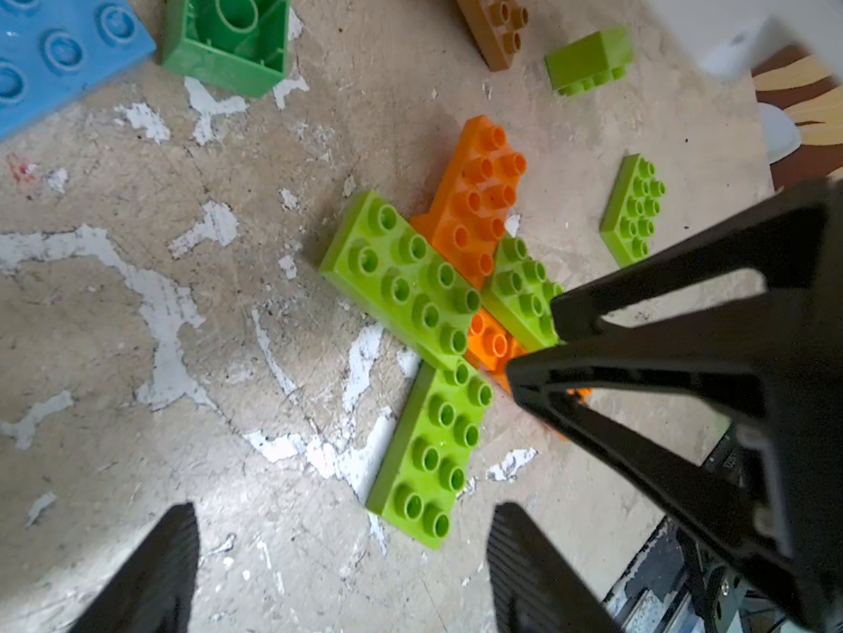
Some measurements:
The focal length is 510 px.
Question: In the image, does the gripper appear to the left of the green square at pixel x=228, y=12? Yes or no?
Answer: no

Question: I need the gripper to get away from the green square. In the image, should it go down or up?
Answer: down

